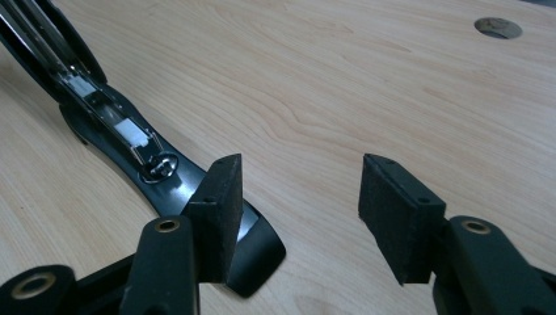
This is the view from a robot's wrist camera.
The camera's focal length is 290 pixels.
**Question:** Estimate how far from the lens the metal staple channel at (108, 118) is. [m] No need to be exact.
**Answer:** About 0.21 meters.

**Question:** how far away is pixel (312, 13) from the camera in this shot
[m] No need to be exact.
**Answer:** About 0.37 meters.

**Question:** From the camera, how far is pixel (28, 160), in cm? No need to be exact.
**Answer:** About 24 centimeters.

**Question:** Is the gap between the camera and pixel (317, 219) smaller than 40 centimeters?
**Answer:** Yep.

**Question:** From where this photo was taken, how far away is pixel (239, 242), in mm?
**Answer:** About 172 millimeters.

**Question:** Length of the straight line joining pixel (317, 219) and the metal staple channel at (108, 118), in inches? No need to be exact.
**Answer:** About 7 inches.

